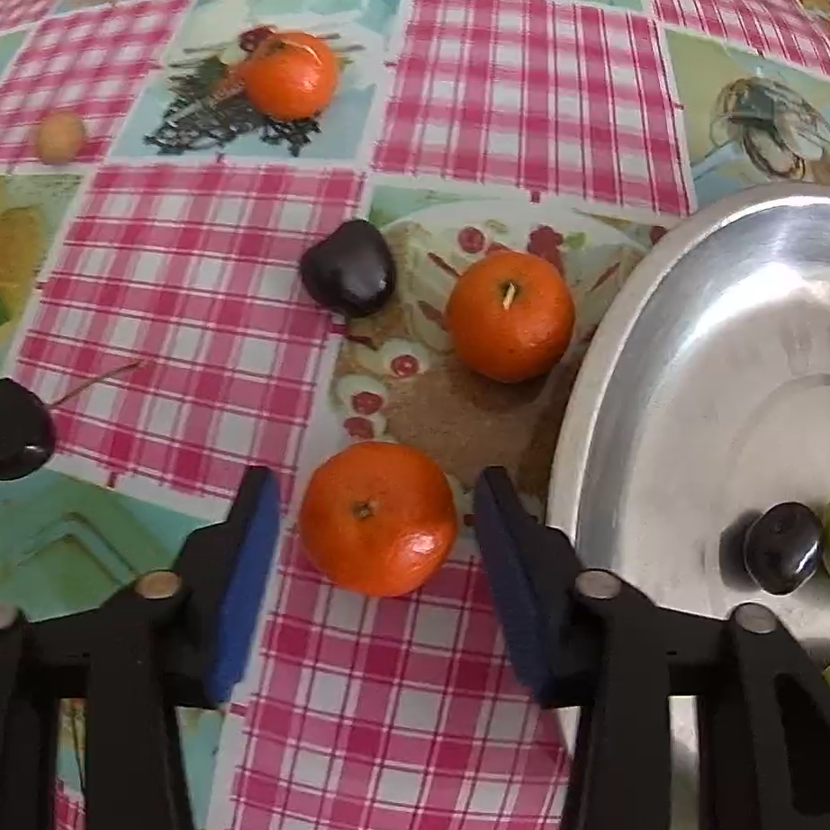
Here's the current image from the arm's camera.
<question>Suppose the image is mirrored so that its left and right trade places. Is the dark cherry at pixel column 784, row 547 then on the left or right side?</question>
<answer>left</answer>
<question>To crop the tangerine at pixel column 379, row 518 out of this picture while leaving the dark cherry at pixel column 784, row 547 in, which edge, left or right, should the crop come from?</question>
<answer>left</answer>
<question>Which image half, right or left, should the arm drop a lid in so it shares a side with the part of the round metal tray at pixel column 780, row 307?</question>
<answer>right</answer>
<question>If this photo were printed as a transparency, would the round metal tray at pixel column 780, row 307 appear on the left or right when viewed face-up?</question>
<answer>right</answer>
